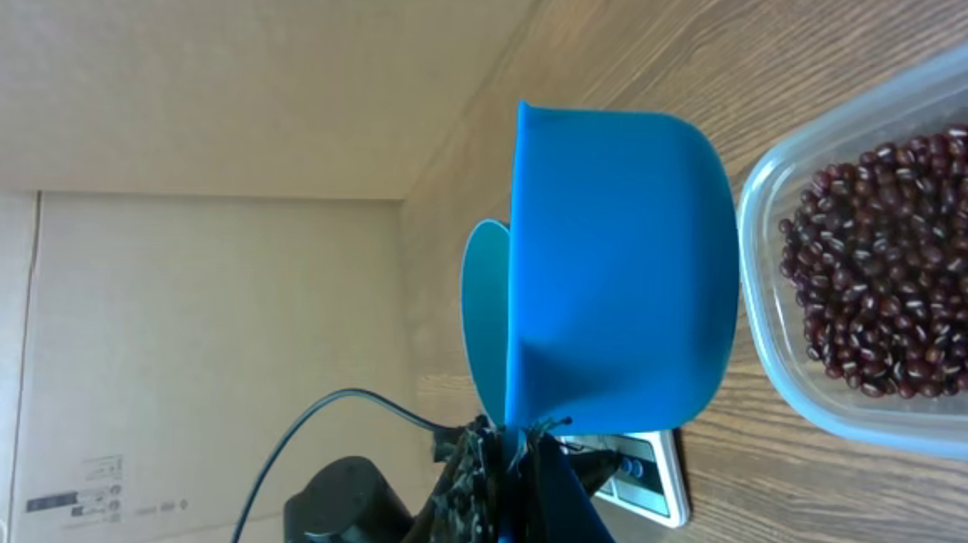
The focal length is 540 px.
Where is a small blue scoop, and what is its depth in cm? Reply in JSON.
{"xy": [622, 219], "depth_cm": 9.4}
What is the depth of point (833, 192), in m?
0.212
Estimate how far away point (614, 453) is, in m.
0.418
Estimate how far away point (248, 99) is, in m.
0.657
